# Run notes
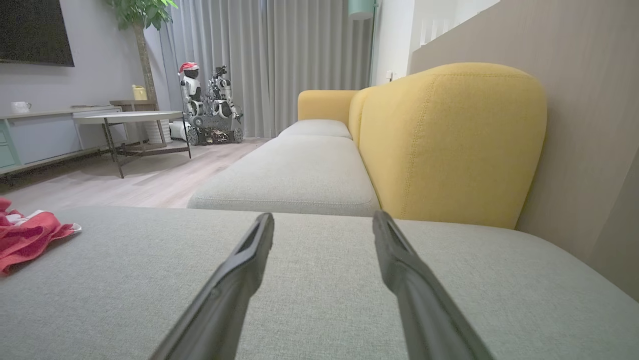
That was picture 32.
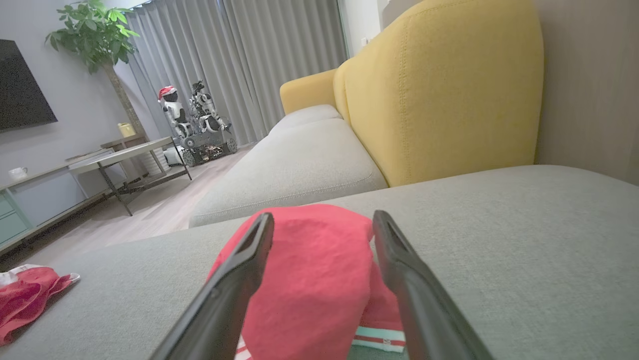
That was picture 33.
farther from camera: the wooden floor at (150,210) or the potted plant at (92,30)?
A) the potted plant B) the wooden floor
A) the potted plant
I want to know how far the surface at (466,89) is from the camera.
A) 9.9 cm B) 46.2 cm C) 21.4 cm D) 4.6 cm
B) 46.2 cm
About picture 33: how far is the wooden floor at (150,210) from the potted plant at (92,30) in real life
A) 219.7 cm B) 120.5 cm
A) 219.7 cm
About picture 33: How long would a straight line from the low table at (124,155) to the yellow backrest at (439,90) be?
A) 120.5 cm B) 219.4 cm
B) 219.4 cm
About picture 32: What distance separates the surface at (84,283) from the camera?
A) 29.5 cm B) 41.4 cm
A) 29.5 cm
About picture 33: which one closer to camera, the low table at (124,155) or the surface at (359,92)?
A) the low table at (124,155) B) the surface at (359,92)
B) the surface at (359,92)
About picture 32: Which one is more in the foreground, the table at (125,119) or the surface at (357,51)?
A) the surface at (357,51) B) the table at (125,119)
B) the table at (125,119)
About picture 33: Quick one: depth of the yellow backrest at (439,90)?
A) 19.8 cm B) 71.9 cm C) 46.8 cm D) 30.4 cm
C) 46.8 cm
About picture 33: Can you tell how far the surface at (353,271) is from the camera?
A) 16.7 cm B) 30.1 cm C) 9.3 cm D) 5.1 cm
A) 16.7 cm
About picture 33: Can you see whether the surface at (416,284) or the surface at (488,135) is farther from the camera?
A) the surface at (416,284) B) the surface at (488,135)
B) the surface at (488,135)
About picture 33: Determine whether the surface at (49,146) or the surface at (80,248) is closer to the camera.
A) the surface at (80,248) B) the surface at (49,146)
A) the surface at (80,248)
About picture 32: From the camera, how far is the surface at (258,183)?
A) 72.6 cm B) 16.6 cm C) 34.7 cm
A) 72.6 cm
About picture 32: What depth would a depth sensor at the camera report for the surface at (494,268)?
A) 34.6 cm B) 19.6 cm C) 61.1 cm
A) 34.6 cm
